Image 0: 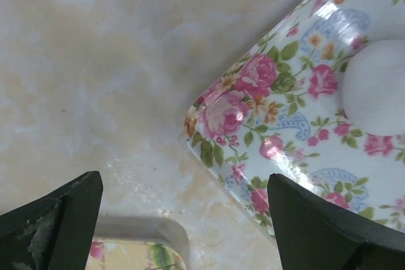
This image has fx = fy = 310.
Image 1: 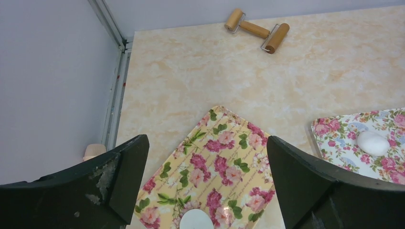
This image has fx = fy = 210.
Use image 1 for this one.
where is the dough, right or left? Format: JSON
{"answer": "right"}
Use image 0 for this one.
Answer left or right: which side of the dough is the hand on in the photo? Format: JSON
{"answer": "left"}
